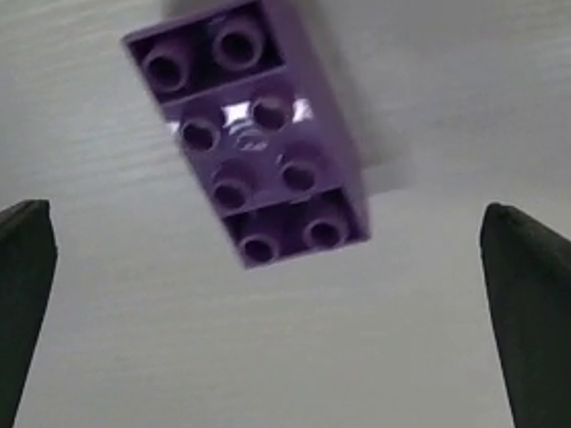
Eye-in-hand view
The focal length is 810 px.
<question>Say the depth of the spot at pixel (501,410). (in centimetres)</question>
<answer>That's 24.1 centimetres.</answer>
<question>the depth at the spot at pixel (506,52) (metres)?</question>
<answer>About 0.171 metres.</answer>
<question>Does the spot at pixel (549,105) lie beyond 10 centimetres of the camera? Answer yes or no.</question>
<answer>yes</answer>
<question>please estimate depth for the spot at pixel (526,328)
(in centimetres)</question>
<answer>Somewhere near 12.1 centimetres.</answer>
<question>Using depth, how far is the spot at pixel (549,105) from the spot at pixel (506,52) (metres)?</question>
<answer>Straight line: 0.017 metres.</answer>
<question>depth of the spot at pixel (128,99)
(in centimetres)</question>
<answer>19.0 centimetres.</answer>
